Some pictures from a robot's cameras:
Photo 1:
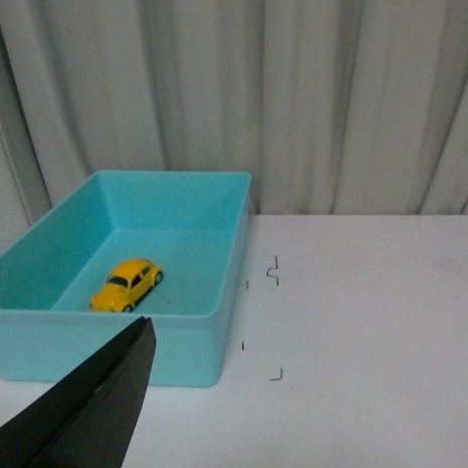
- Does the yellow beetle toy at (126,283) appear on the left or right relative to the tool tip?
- left
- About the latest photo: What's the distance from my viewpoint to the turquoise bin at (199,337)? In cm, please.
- 34 cm
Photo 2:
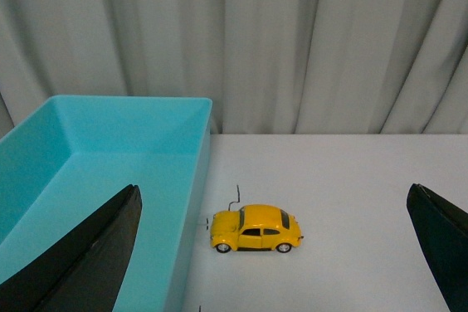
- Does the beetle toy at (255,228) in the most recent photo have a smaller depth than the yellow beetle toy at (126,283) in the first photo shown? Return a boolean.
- true
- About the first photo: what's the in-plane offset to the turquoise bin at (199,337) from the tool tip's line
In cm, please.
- left by 7 cm / down by 17 cm
